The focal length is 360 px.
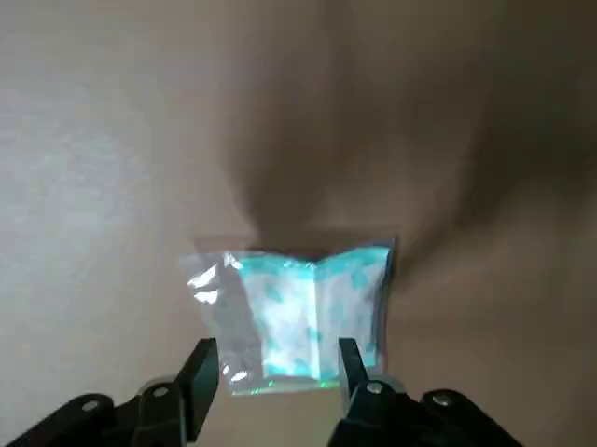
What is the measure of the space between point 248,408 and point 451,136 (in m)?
0.211

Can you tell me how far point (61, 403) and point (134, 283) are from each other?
0.452ft

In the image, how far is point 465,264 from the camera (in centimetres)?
15.9

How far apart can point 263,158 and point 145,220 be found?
0.053 m

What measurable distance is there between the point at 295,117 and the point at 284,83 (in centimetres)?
1.2

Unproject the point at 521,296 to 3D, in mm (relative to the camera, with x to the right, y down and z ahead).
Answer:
(108, 35, 174)

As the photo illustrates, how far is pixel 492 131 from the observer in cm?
12.0

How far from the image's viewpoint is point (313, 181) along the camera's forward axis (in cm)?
13.0

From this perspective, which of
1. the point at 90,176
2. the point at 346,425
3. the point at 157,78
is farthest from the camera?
the point at 90,176

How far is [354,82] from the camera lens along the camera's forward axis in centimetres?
10.9

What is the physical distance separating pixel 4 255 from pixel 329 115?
144 millimetres

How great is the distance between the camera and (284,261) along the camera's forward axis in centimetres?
15.5

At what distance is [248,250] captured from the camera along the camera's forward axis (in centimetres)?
15.0

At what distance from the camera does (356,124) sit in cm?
11.7

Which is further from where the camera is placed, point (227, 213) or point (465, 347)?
point (465, 347)

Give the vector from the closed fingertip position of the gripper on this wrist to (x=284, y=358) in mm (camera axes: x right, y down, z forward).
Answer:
(0, 21, 46)

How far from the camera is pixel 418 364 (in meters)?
0.210

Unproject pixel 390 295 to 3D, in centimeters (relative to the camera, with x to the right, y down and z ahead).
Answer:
(4.3, 3.3, 17.1)

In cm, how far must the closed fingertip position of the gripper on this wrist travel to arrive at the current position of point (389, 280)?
5.8

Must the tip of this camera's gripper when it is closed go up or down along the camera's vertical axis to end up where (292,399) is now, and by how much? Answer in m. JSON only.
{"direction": "down", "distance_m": 0.059}

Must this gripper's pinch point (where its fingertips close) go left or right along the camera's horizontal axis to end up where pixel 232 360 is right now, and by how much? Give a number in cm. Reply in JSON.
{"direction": "left", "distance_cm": 2.9}

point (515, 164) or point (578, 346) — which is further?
point (578, 346)

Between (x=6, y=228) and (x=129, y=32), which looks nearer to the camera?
(x=129, y=32)

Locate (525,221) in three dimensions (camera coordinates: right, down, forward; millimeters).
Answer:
(91, -2, 144)

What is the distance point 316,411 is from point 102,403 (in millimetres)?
177

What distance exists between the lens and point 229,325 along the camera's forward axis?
0.597ft

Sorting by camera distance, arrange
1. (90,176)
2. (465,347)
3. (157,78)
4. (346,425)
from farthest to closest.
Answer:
1. (465,347)
2. (90,176)
3. (157,78)
4. (346,425)
